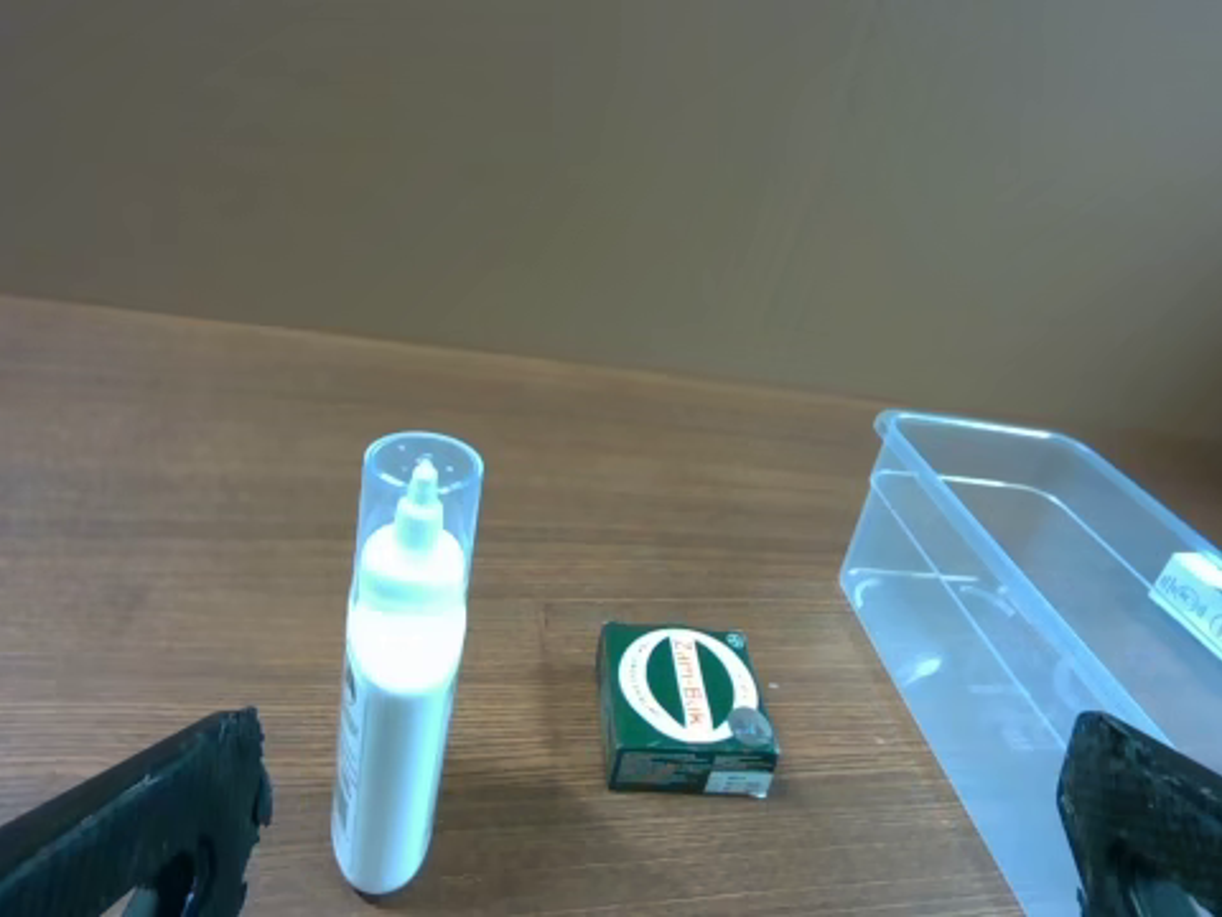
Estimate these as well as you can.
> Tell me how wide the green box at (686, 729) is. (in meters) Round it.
approx. 0.06 meters
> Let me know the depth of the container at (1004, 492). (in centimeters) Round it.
approx. 45 centimeters
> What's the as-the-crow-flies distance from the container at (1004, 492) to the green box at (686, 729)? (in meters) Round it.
approx. 0.24 meters
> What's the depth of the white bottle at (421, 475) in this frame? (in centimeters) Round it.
approx. 20 centimeters
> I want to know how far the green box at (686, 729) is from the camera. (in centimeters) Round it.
approx. 30 centimeters
